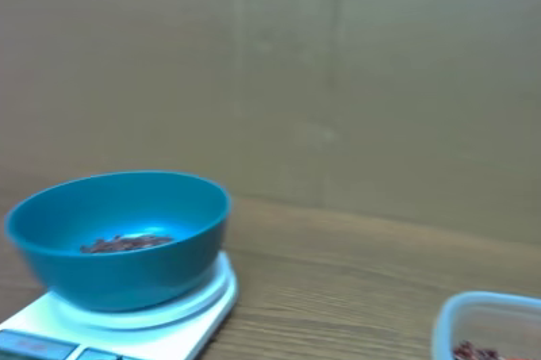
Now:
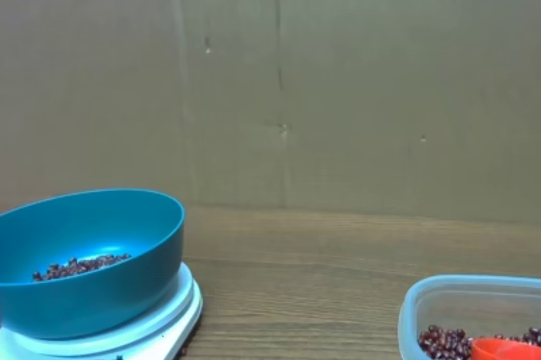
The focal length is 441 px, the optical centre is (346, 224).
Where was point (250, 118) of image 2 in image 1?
[297, 115]
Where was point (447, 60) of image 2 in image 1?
[500, 75]
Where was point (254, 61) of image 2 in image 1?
[308, 60]
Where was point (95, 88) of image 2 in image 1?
[151, 73]
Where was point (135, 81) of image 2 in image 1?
[190, 70]
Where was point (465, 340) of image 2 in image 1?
[496, 359]
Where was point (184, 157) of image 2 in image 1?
[228, 147]
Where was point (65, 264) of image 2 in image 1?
[110, 239]
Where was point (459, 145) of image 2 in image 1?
[503, 162]
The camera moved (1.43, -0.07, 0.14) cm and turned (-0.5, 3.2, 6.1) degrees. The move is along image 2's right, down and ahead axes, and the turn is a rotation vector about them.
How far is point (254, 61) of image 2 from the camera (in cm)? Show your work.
In image 1: (308, 60)
Lens distortion: small
With the camera's turn undone = (308, 60) rotated by (0.5, -3.2, -6.1) degrees = (265, 61)
Shift in x = 265 - 254 = 11 px
Pixels from centre = 265 - 346 = -81 px
Depth = (focal length * move right - pixels from centre * move ahead) / shift = (441 * 1.43 - (-81) * 0.14) / 11 = (630.63 - (-11.34)) / 11 = 641.97 / 11 = 58.4 cm
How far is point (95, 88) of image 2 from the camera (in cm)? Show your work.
In image 1: (151, 73)
Lens distortion: small
With the camera's turn undone = (151, 73) rotated by (0.5, -3.2, -6.1) degrees = (104, 88)
Shift in x = 104 - 95 = 9 px, too small to triangulate
Depth ~ 62.5 cm
